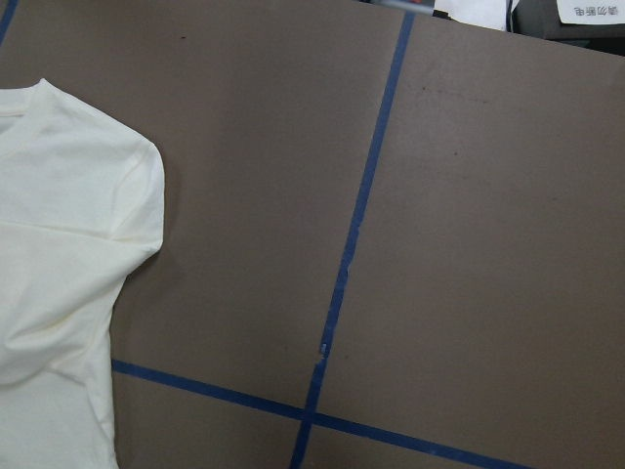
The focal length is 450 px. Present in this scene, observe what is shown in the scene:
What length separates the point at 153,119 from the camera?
0.441 m

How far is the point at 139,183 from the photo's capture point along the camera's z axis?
42.8 centimetres

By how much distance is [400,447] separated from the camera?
0.387 m

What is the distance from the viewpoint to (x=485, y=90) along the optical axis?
438 millimetres

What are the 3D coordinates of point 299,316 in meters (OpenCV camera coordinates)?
(-0.013, 0.075, 0.407)

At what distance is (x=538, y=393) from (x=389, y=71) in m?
0.325

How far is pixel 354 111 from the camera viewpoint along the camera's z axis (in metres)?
0.437

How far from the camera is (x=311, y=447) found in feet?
1.275

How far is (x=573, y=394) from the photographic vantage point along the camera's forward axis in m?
0.391

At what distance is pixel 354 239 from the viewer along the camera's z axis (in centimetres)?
41.7

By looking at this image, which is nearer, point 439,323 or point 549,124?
point 439,323

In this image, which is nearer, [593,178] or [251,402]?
[251,402]

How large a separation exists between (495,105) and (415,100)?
77 millimetres

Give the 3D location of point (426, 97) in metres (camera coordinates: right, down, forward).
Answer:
(0.109, -0.132, 0.438)

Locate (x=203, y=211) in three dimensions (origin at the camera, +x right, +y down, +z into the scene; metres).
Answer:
(-0.104, -0.020, 0.425)

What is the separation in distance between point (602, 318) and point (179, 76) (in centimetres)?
45.6

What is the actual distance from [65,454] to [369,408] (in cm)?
26.6

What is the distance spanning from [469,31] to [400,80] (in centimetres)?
8.6

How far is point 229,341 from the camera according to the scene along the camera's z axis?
40.5 cm

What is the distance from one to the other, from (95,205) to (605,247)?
47.6cm

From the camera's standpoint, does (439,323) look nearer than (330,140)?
Yes
